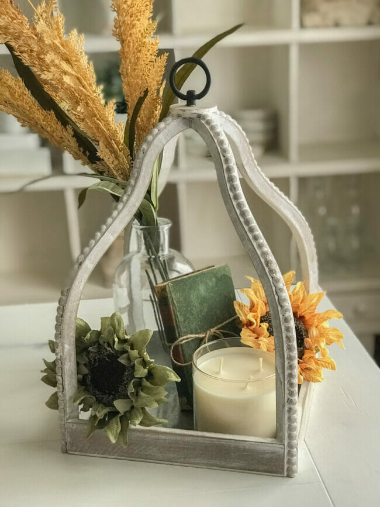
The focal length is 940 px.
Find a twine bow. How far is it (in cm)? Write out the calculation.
Pixel: (204, 337)
Edge pixels: (170, 354), (237, 317)
Size in pixels = √((237 - 170)² + (354 - 317)²) = 77 px
Actual size ≈ 9.4 cm
Depth = focal length × actual size / size in pixels = 940 × 9.4 / 77 = 114.8 cm
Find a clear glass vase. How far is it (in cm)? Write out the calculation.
Pixel: (142, 271)
Edge pixels: (127, 333), (163, 219)
Size in pixels = √((163 - 127)² + (333 - 219)²) = 120 px
Actual size ≈ 15.5 cm
Depth = focal length × actual size / size in pixels = 940 × 15.5 / 120 = 121.4 cm
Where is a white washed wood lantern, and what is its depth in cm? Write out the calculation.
Pixel: (268, 275)
Edge pixels: (192, 465), (207, 70)
Size in pixels = √((207 - 192)² + (465 - 70)²) = 395 px
Actual size ≈ 43.8 cm
Depth = focal length × actual size / size in pixels = 940 × 43.8 / 395 = 104.2 cm
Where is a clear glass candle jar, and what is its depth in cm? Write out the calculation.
Pixel: (234, 389)
Edge pixels: (214, 341), (253, 435)
Size in pixels = √((253 - 214)² + (435 - 341)²) = 102 px
Actual size ≈ 11.6 cm
Depth = focal length × actual size / size in pixels = 940 × 11.6 / 102 = 106.9 cm
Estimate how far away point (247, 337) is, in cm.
112.5
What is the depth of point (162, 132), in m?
1.02
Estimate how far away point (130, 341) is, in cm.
105.8
